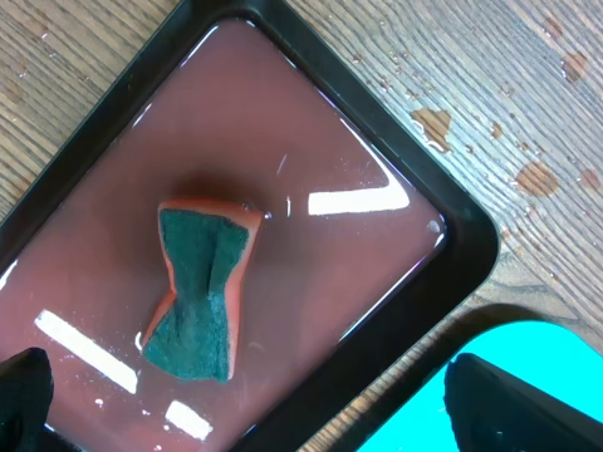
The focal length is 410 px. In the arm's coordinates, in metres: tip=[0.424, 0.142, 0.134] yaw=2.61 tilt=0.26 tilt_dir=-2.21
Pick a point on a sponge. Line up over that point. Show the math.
Sponge: pixel (201, 291)
Where the gripper would land: (242, 253)
Offset right in the image: about -0.021 m
Offset up in the image: about -0.020 m
Image right, in the arm's axes = (cos(yaw), sin(yaw)) = (cos(2.61), sin(2.61)) = (-0.862, 0.507)
Image up, in the arm's axes = (-sin(yaw), cos(yaw)) = (-0.507, -0.862)
Move = offset right * image right + offset up * image up = -0.021 * (-0.862, 0.507) + (-0.020) * (-0.507, -0.862) = (0.028, 0.007) m
Target = tip + move = (0.424, 0.142) + (0.028, 0.007) = (0.452, 0.149) m
Length of the move = sqrt(0.028^2 + 0.007^2) = 0.029 m
Already lined up (within 0.02 m)? 0.029 >= 0.02, so no
